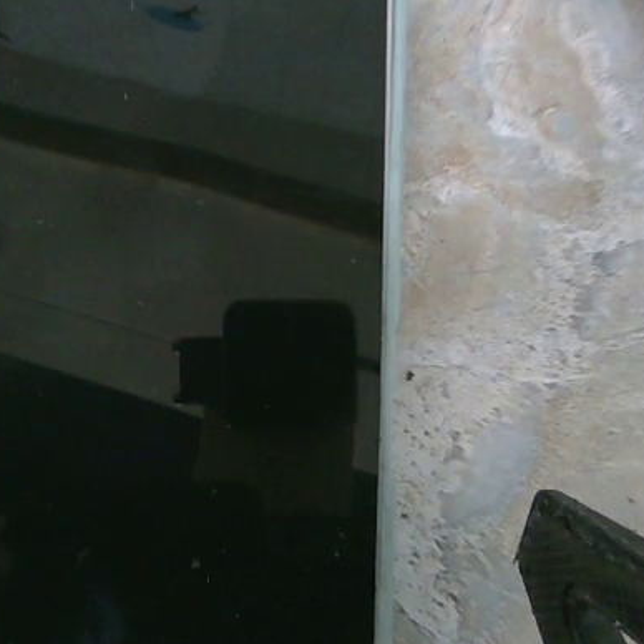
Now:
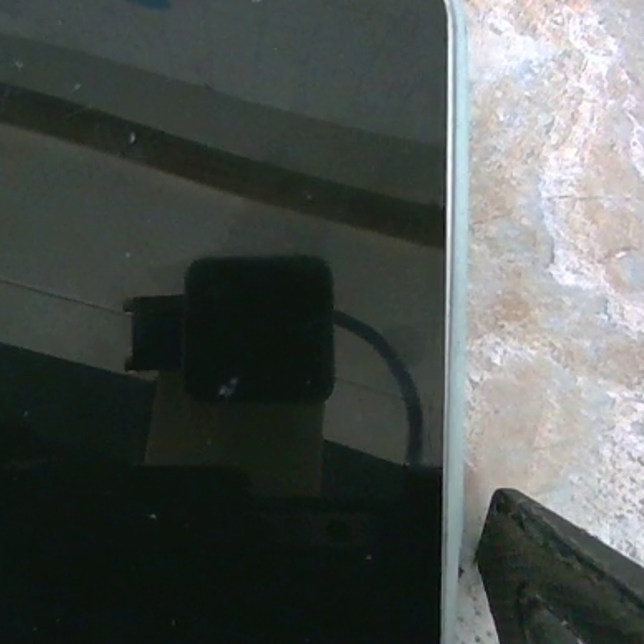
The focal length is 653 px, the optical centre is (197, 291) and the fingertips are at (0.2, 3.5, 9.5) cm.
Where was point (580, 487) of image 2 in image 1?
[516, 303]
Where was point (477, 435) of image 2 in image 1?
[425, 260]
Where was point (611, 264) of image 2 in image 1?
[542, 118]
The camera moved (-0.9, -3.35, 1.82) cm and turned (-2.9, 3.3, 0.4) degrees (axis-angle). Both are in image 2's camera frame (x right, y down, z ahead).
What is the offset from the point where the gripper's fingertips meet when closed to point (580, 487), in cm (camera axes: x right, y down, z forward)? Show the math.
In image 1: (516, 303)
Lens distortion: small
Corrected for the turn = (516, 303) rotated by (2.9, -3.3, -0.4) degrees = (471, 268)
Disparity in y = 268 - 487 = -219 px
Pixels from centre = 268 - 291 = -23 px
Depth = (focal length * move down - pixels from centre * move ahead) / disparity = (653 * (-3.35) - (-23) * 1.82) / (-219) = (-2187.55 - (-41.86)) / (-219) = -2145.69 / (-219) = 9.8 cm
Right of the camera = (x - centre x) * depth / focal length = (580 - 197) * 9.8 / 653 = 5.7 cm
Down from the camera = (y - centre y) * depth / focal length = (487 - 291) * 9.8 / 653 = 2.9 cm
From the fingertips = (right, down, depth) - fingertips = (5.7, 2.9, 9.8) - (0.2, 3.5, 9.5) = (5.5, -0.6, 0.3) cm
If I closed now, would that point be between the fingertips? no
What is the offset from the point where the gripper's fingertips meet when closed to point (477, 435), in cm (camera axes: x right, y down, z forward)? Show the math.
In image 1: (425, 260)
Lens distortion: small
Corrected for the turn = (425, 260) rotated by (2.9, -3.3, -0.4) degrees = (384, 226)
Disparity in y = 226 - 435 = -209 px
Pixels from centre = 226 - 291 = -65 px
Depth = (focal length * move down - pixels from centre * move ahead) / disparity = (653 * (-3.35) - (-65) * 1.82) / (-209) = (-2187.55 - (-118.3)) / (-209) = -2069.25 / (-209) = 9.9 cm
Right of the camera = (x - centre x) * depth / focal length = (477 - 197) * 9.9 / 653 = 4.2 cm
Down from the camera = (y - centre y) * depth / focal length = (435 - 291) * 9.9 / 653 = 2.2 cm
From the fingertips = (right, down, depth) - fingertips = (4.2, 2.2, 9.9) - (0.2, 3.5, 9.5) = (4.0, -1.3, 0.4) cm
If I closed now, would that point be between the fingertips? maybe
